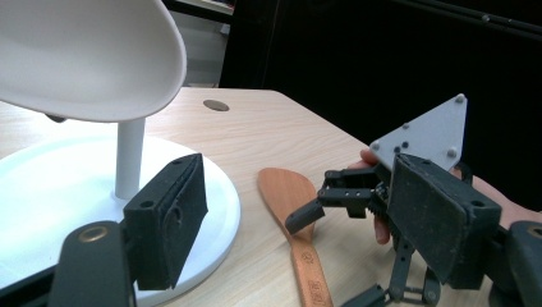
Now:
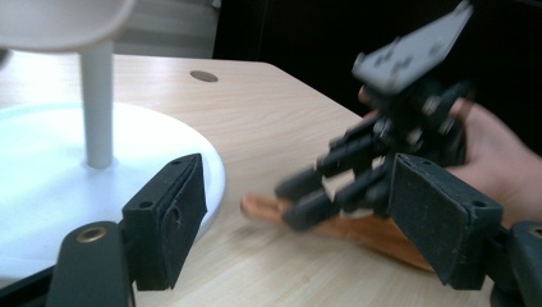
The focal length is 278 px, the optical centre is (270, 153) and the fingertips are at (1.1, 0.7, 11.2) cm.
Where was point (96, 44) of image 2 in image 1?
[151, 113]
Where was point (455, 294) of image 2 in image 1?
out of view
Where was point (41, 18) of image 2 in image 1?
[101, 87]
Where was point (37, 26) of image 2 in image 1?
[99, 95]
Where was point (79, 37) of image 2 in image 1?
[135, 106]
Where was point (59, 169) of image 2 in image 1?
[92, 201]
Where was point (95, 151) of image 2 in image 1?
[124, 183]
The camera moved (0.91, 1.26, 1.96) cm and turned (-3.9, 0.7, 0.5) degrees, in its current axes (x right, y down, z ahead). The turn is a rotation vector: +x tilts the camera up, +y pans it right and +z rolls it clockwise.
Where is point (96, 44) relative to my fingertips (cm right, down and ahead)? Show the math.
Match in image 1: (151, 113)
Lens distortion: small
With the camera's turn undone = (151, 113) rotated by (3.9, -0.7, -0.5) degrees = (145, 94)
Disparity in y = 94 - 44 = 50 px
Pixels from centre = 94 - 153 = -59 px
Depth = (focal length × move down - pixels from centre × move ahead) / disparity = (278 × 1.26 - (-59) × 1.96) / 50 = (350.28 - (-115.64)) / 50 = 465.92 / 50 = 9.3 cm
Right of the camera = (x - centre x) × depth / focal length = (96 - 270) × 9.3 / 278 = -5.8 cm
Down from the camera = (y - centre y) × depth / focal length = (44 - 153) × 9.3 / 278 = -3.6 cm
Offset = (right, down, depth) - fingertips = (-5.8, -3.6, 9.3) - (1.1, 0.7, 11.2) = (-6.9, -4.3, -1.9) cm
Between the fingers? no
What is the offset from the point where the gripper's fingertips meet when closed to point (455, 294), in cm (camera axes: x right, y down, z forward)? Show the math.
Match in image 1: out of view, so can't triangulate
Depth by eye ≈ 23.7 cm
Right of the camera ≈ 16.0 cm
Down from the camera ≈ 12.3 cm
Offset = (right, down, depth) - fingertips = (16.0, 12.3, 23.7) - (1.1, 0.7, 11.2) = (14.9, 11.6, 12.5) cm
Between the fingers? no
